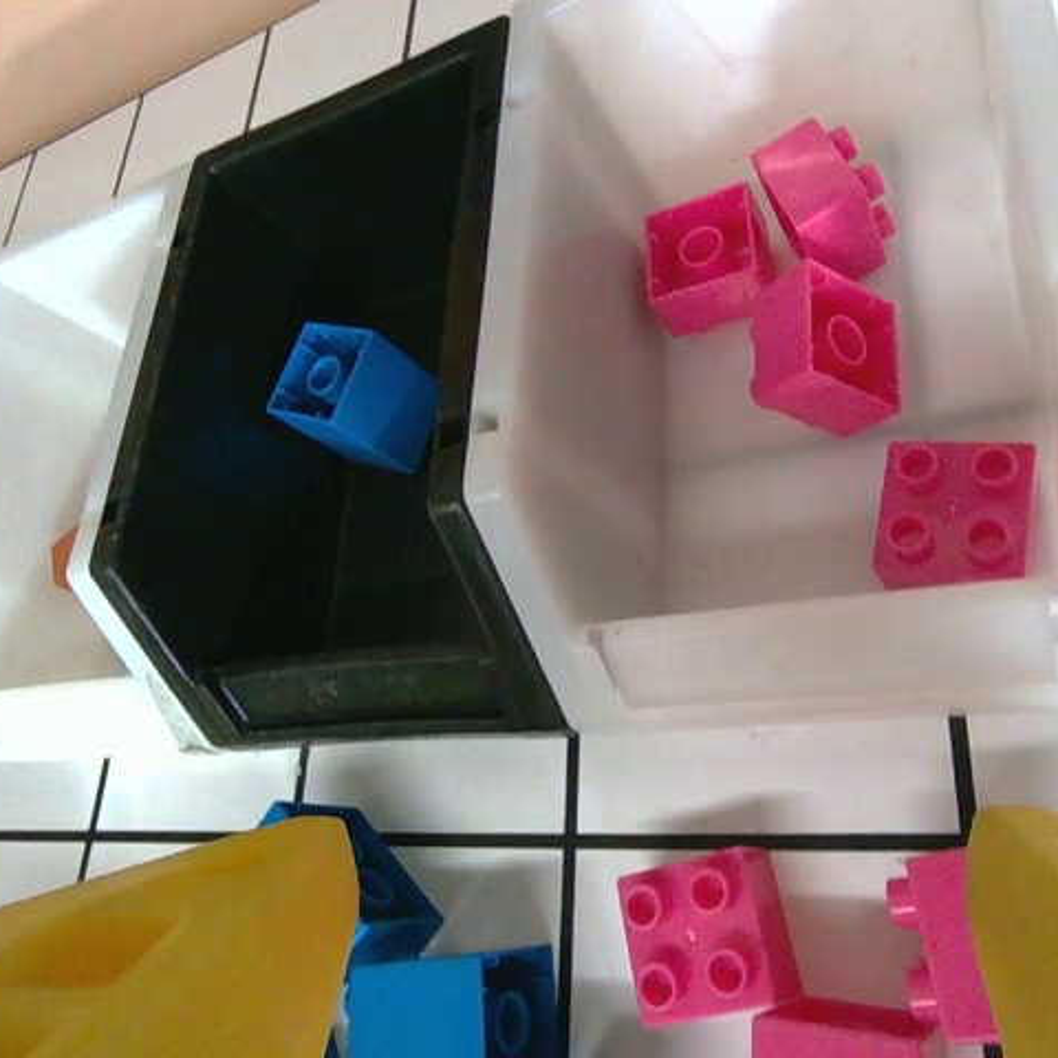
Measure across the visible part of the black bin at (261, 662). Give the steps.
True size ~ 18.2 cm
Edges: (282, 119), (336, 738)
Size in pixels = sqrt((336 - 282)**2 + (738 - 119)**2) = 621 px
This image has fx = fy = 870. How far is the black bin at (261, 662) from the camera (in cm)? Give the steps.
Depth = focal length * true size / size in pixels = 870 * 18.2 / 621 = 25.5 cm
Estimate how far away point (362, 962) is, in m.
0.213
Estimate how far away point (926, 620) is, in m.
0.163
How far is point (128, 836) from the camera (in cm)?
30.3
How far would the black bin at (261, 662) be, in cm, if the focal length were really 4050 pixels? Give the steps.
Depth = focal length * true size / size in pixels = 4050 * 18.2 / 621 = 118.7 cm
